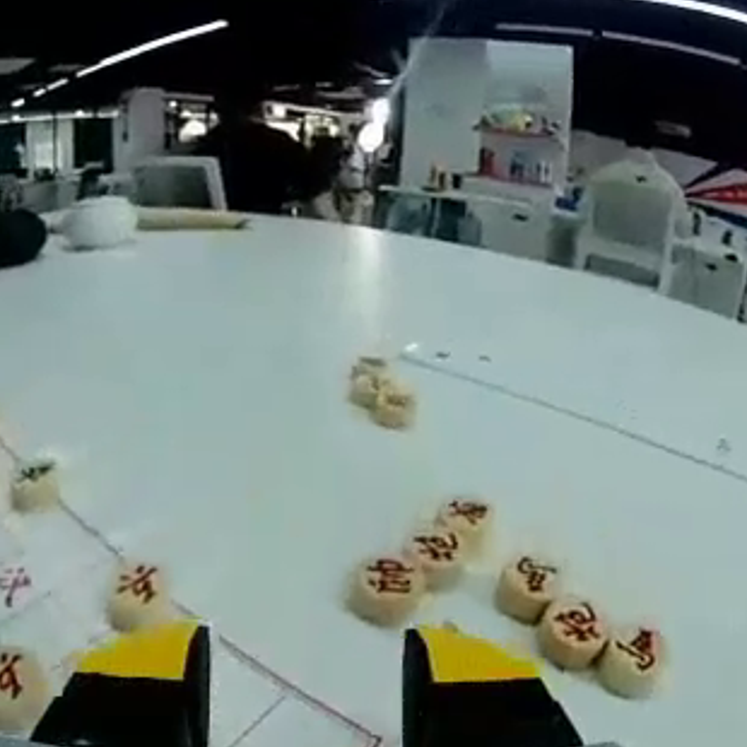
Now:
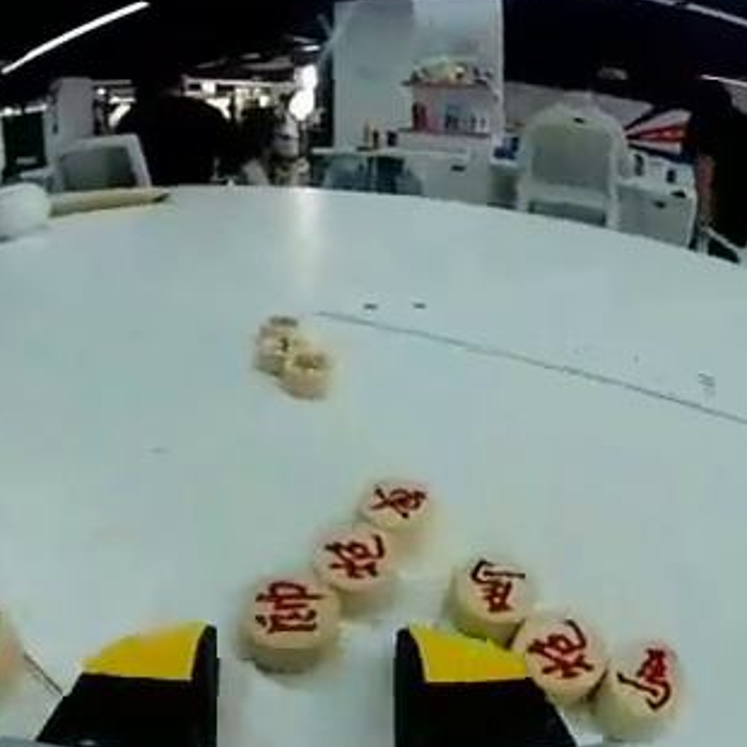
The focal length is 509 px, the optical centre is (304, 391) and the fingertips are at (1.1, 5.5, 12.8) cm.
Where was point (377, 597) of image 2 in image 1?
[450, 577]
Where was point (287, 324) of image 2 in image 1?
[376, 364]
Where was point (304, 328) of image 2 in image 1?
[391, 370]
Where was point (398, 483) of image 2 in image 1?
[469, 499]
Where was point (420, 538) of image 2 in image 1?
[483, 539]
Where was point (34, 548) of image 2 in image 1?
[177, 526]
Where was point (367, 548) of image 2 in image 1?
[445, 541]
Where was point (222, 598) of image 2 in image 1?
[334, 570]
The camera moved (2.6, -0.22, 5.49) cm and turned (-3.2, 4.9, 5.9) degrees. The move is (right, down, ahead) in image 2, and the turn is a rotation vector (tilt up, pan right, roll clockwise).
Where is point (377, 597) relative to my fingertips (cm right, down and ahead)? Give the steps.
In image 1: (450, 577)
Lens distortion: noticeable, but triangulation still works here
With the camera's turn undone = (450, 577) rotated by (3.2, -4.9, -5.9) degrees = (418, 529)
Parallax in y = 529 - 597 = -68 px
Pixels from centre = 529 - 391 = 138 px
Depth = (focal length * move down - pixels from centre * move ahead) / parallax = (509 * (-0.22) - 138 * 5.49) / (-68) = (-111.98 - 757.62) / (-68) = -869.6 / (-68) = 12.8 cm
Right of the camera ≈ 2.0 cm
Down from the camera ≈ 5.5 cm
From the fingertips = (right, down, depth) - fingertips = (2.0, 5.5, 12.8) - (1.1, 5.5, 12.8) = (0.9, 0.0, 0.0) cm
Between the fingers? yes
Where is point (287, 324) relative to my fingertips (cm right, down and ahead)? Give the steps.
In image 1: (376, 364)
Lens distortion: small
With the camera's turn undone = (376, 364) rotated by (3.2, -4.9, -5.9) degrees = (328, 331)
Parallax in x = 328 - 287 = 41 px
Pixels from centre = 328 - 304 = 24 px
Depth = (focal length * move right - pixels from centre * move ahead) / parallax = (509 * 2.6 - 24 * 5.49) / 41 = (1323.4 - 131.76) / 41 = 1191.64 / 41 = 29.1 cm
Right of the camera = (x - centre x) * depth / focal length = (287 - 304) * 29.1 / 509 = -1.0 cm
Down from the camera = (y - centre y) * depth / focal length = (324 - 391) * 29.1 / 509 = -3.8 cm
From the fingertips = (right, down, depth) - fingertips = (-1.0, -3.8, 29.1) - (1.1, 5.5, 12.8) = (-2.1, -9.3, 16.3) cm
Between the fingers? no
